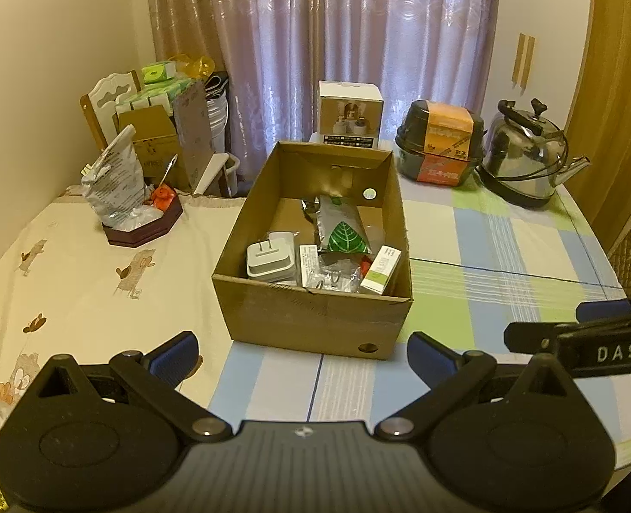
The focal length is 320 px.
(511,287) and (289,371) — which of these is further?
(511,287)

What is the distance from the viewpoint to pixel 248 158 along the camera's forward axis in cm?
182.7

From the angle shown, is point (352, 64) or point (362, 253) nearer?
point (362, 253)

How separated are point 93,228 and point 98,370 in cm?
118.2

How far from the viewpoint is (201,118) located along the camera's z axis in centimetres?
124.1

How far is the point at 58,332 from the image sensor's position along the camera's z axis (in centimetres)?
67.6

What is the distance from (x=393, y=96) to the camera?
1509 mm

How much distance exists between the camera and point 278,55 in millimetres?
1378

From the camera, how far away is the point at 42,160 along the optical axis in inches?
39.65

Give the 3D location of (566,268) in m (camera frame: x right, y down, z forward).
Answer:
(0.522, 0.025, 0.513)

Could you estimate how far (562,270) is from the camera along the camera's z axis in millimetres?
511

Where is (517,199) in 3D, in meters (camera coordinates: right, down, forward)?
(0.483, -0.135, 0.647)

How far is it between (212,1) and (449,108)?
1420 mm

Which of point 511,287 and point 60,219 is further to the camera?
point 60,219

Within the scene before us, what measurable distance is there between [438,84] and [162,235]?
1458mm

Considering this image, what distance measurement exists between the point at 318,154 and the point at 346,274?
0.234 meters

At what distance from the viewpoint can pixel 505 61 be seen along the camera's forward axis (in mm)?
1022

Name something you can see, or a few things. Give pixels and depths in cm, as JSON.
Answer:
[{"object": "small white-and-green carton", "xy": [381, 270], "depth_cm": 34.2}, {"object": "steel kettle", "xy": [525, 159], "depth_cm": 59.5}, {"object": "dark hexagonal tray", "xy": [147, 234], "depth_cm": 92.7}, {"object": "white two-pin plug adapter", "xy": [268, 262], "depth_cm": 40.5}, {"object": "orange sleeve", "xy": [440, 142], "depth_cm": 60.2}, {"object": "checked cloth", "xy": [482, 240], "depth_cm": 56.9}]
